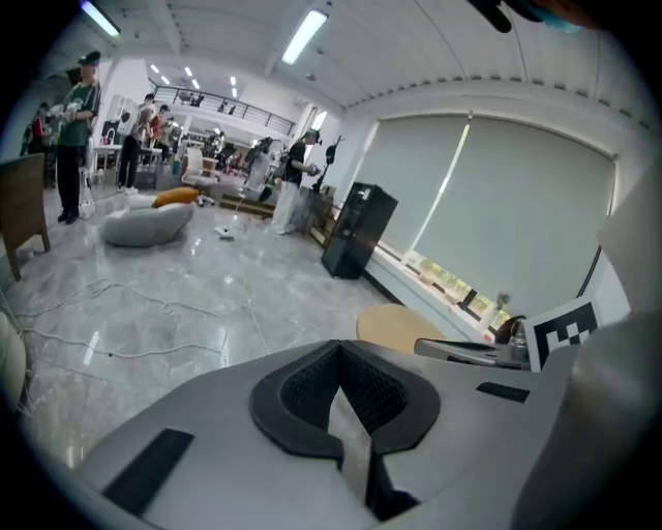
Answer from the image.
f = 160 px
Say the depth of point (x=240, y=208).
2.50 m
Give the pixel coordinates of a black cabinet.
(x=357, y=231)
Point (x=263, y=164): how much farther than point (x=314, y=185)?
0.85 m
